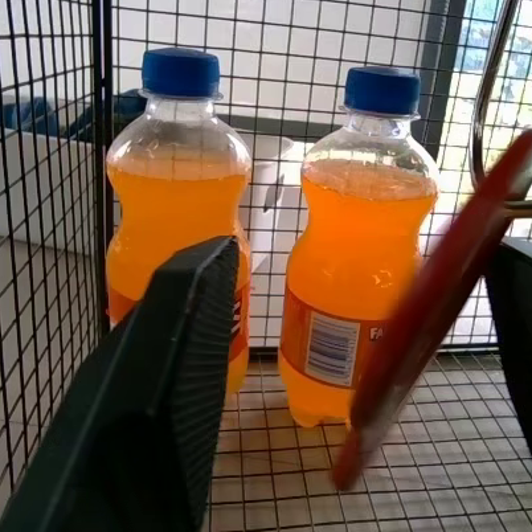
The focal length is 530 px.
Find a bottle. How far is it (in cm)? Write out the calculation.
Pixel: (368, 175)
Endpoints: (334, 417), (386, 68)
Apparent span = sqrt((386 - 334)^2 + (417 - 68)^2) = 353 px
Physical span: about 15.1 cm
Distance = focal length * physical span / apparent span = 530 * 15.1 / 353 = 22.7 cm
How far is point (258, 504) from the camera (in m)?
0.211
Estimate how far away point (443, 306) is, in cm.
7.8
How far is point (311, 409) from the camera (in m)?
0.238
